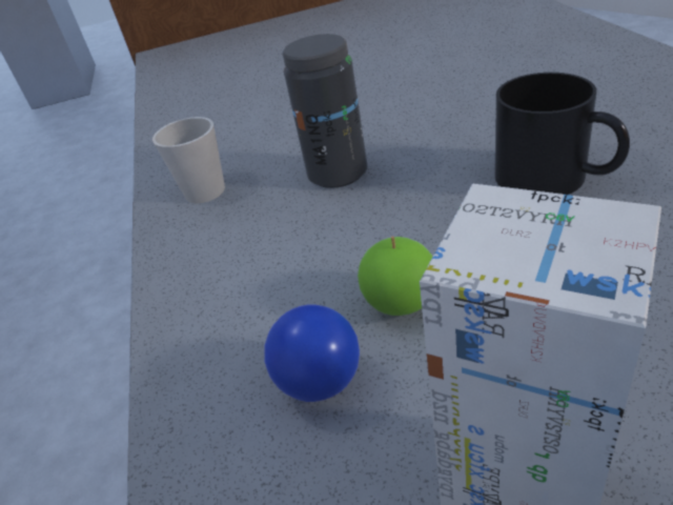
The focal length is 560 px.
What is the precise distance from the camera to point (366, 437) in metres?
0.375

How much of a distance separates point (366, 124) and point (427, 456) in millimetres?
471

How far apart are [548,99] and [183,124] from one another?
1.284 feet

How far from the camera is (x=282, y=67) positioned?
934 millimetres

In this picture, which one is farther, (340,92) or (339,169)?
(339,169)

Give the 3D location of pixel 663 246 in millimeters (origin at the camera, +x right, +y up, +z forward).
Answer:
(270, 5, 467)

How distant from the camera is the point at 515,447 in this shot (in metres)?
0.249

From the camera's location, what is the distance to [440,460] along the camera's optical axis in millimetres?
286

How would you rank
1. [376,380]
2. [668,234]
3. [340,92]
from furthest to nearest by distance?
[340,92], [668,234], [376,380]

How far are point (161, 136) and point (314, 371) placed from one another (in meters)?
0.377

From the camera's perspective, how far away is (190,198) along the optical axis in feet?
2.096

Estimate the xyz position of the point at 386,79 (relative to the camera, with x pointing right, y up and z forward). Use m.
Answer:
(0.073, 0.253, 0.827)

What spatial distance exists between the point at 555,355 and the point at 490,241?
0.159 feet

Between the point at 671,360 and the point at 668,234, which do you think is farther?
the point at 668,234

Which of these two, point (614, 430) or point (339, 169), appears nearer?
point (614, 430)

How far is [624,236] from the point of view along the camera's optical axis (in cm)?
21.1

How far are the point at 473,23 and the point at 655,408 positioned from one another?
2.506ft

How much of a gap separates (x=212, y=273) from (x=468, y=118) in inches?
14.55

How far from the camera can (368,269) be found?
0.430 m

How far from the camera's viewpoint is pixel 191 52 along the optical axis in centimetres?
107.8

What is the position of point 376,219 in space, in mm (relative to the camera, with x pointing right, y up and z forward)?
(40, 33, 562)

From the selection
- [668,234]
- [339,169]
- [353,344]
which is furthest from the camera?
[339,169]

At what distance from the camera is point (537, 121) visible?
495 mm
